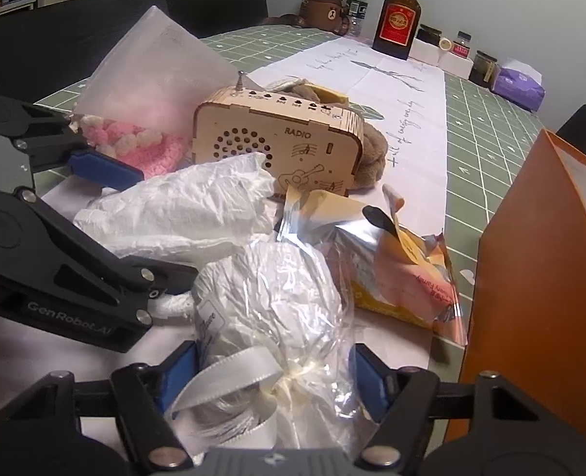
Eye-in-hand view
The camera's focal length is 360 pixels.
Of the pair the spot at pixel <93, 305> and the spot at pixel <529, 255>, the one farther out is the spot at pixel <529, 255>.
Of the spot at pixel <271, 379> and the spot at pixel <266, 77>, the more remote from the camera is the spot at pixel <266, 77>.
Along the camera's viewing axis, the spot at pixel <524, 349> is 13 cm out.
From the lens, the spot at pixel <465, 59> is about 84 cm away.
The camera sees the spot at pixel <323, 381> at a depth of 12 cm.
